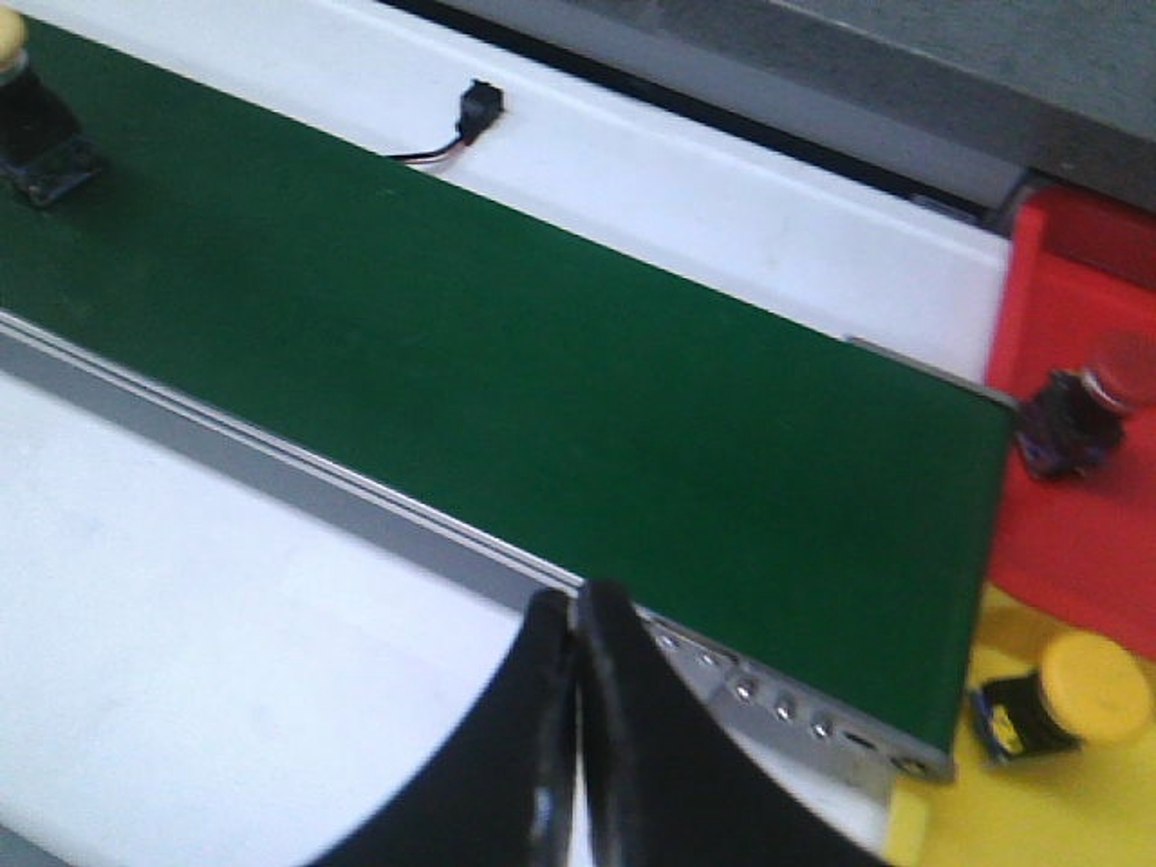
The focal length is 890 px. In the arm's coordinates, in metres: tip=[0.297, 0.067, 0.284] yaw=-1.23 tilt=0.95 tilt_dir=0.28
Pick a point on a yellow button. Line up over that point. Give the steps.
Yellow button: pixel (1097, 694)
Where the gripper would land: (549, 865)
Error right in the image ≈ 0.189 m
Error up in the image ≈ 0.052 m
Image right, in the arm's axes = (cos(yaw), sin(yaw)) = (cos(-1.23), sin(-1.23)) = (0.334, -0.942)
Image up, in the arm's axes = (-sin(yaw), cos(yaw)) = (0.942, 0.334)
Move = error right * image right + error up * image up = 0.189 * (0.334, -0.942) + 0.052 * (0.942, 0.334) = (0.112, -0.161) m
Target = tip + move = (0.297, 0.067) + (0.112, -0.161) = (0.409, -0.094) m
Length of the move = sqrt(0.112^2 + (-0.161)^2) = 0.196 m
Lined up already (within 0.02 m)? 0.196 >= 0.02, so no
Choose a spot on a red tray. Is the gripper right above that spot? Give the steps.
Red tray: pixel (1073, 551)
Where the gripper would land: (549, 865)
Error right in the image ≈ 0.245 m
Error up in the image ≈ 0.138 m
Image right, in the arm's axes = (cos(yaw), sin(yaw)) = (cos(-1.23), sin(-1.23)) = (0.334, -0.942)
Image up, in the arm's axes = (-sin(yaw), cos(yaw)) = (0.942, 0.334)
Move = error right * image right + error up * image up = 0.245 * (0.334, -0.942) + 0.138 * (0.942, 0.334) = (0.212, -0.185) m
Target = tip + move = (0.297, 0.067) + (0.212, -0.185) = (0.509, -0.118) m
Length of the move = sqrt(0.212^2 + (-0.185)^2) = 0.281 m
Lined up (within 0.02 m)? 0.281 >= 0.02, so no
